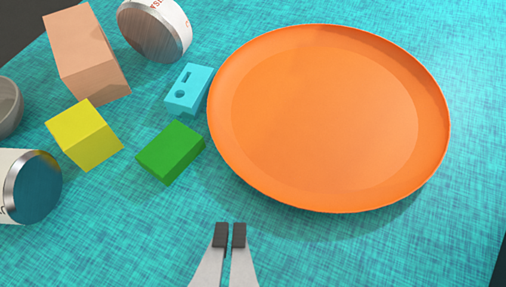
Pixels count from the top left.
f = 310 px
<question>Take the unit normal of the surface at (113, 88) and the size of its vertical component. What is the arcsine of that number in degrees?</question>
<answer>0</answer>
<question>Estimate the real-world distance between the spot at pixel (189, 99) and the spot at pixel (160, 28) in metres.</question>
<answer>0.086</answer>
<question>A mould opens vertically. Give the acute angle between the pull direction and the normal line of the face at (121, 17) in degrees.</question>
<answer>89</answer>
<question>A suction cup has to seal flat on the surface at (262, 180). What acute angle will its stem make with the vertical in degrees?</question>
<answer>25</answer>
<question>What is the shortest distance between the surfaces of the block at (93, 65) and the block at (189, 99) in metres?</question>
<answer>0.057</answer>
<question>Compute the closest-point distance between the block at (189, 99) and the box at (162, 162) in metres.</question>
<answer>0.017</answer>
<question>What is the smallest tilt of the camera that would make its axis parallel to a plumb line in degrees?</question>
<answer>32</answer>
